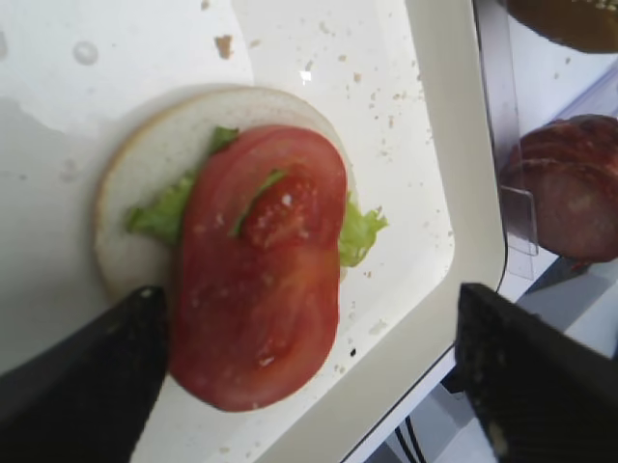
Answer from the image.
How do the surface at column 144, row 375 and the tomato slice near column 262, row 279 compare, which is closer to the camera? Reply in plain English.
Between the surface at column 144, row 375 and the tomato slice near column 262, row 279, the one closer to the camera is the surface at column 144, row 375.

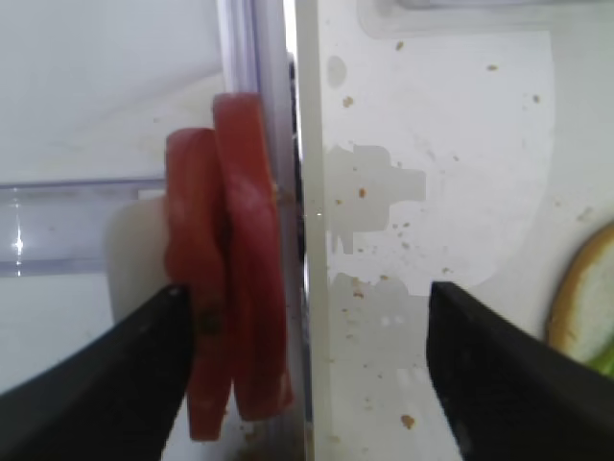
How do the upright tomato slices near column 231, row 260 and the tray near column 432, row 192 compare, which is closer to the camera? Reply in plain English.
Between the upright tomato slices near column 231, row 260 and the tray near column 432, row 192, the one closer to the camera is the upright tomato slices.

